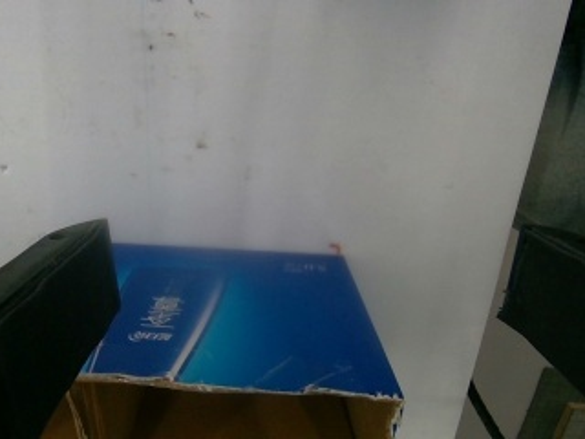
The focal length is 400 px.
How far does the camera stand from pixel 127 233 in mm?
317

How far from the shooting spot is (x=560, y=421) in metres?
1.302

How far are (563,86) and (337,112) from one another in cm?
30.2

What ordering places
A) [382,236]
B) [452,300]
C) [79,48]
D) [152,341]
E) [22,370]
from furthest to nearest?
[452,300], [382,236], [79,48], [152,341], [22,370]

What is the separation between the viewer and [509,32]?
28.9cm

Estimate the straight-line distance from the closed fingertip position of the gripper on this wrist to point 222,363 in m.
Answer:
0.107

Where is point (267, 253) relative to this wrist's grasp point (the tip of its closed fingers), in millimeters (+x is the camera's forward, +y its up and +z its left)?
(213, -20, 24)

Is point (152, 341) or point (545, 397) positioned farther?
point (545, 397)

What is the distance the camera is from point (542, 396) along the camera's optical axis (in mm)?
1269

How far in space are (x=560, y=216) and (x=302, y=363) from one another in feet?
1.314

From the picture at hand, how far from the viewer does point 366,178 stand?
0.316 m

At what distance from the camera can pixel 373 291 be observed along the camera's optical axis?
0.349 meters

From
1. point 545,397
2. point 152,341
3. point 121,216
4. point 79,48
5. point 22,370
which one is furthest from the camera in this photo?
point 545,397

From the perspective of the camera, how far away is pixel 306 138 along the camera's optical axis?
11.92 inches

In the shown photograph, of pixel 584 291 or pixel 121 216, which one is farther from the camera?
pixel 121 216

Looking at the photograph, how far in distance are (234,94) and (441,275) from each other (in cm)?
22.8

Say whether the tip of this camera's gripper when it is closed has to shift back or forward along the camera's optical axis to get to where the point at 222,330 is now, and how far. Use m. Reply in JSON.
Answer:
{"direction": "forward", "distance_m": 0.103}

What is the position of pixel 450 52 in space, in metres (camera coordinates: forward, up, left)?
(0.291, 0.120, -0.113)

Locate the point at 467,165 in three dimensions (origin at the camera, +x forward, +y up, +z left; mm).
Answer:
(319, 42, -136)

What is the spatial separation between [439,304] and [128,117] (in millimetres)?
301

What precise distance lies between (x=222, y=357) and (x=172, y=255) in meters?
0.132

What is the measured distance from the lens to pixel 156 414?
270mm

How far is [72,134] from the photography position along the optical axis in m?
0.289

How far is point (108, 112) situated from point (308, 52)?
0.500ft

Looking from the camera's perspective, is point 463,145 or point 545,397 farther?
point 545,397

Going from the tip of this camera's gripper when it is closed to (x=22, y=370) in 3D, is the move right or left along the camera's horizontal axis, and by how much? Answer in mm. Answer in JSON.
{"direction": "left", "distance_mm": 45}

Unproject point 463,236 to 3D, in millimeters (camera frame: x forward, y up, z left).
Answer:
(338, -14, -142)
